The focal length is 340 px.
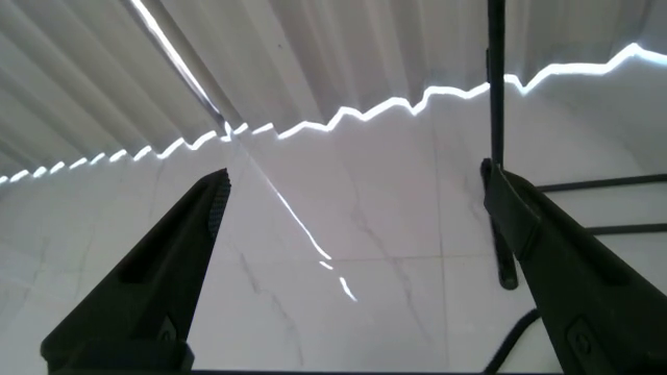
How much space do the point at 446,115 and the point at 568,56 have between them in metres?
0.395

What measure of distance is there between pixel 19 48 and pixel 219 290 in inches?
45.89

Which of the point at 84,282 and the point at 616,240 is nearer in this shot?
the point at 616,240

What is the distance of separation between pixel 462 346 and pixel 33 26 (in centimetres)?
164.7

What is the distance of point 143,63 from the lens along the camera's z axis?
1.236m

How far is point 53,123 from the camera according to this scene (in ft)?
4.982

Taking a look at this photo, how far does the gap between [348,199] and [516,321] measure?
0.544 meters

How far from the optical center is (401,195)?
3.322ft

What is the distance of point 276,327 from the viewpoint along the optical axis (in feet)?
2.931

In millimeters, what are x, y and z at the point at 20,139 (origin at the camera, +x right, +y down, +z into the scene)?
(-1495, -241, 1627)

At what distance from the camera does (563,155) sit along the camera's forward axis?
93.4 cm

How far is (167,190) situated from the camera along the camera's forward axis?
1.367 meters

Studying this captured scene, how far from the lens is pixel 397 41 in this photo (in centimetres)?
106.0

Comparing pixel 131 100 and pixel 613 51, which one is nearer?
pixel 613 51

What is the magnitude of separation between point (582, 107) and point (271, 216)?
1001mm

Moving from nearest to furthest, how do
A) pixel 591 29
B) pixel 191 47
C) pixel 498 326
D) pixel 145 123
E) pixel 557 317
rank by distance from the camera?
pixel 557 317 → pixel 498 326 → pixel 591 29 → pixel 191 47 → pixel 145 123

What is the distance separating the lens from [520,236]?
184 mm

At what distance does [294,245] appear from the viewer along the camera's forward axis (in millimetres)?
1025

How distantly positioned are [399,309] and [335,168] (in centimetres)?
51.0

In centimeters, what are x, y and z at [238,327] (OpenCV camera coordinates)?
(-25.0, 38.2, 92.7)

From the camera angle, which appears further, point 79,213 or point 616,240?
point 79,213

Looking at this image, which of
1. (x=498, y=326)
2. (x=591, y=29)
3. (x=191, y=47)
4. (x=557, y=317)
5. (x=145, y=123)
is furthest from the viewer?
(x=145, y=123)

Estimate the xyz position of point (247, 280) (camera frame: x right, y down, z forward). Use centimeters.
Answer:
(-24.2, 27.2, 100.1)
